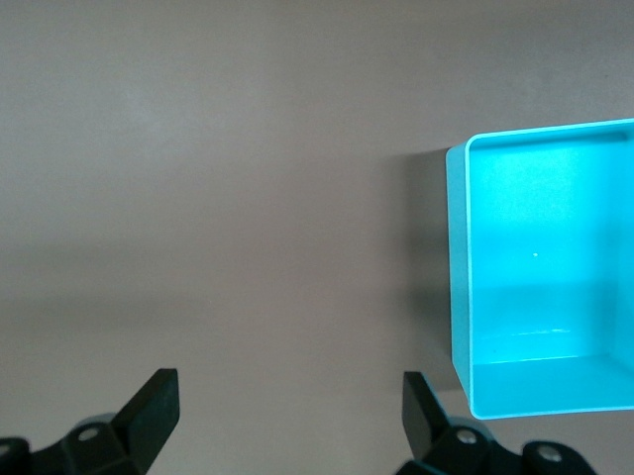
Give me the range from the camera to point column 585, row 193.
Around 483 millimeters

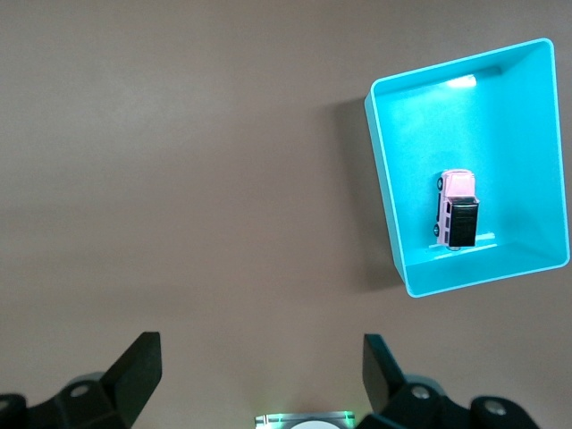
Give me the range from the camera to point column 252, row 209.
Around 600 millimeters

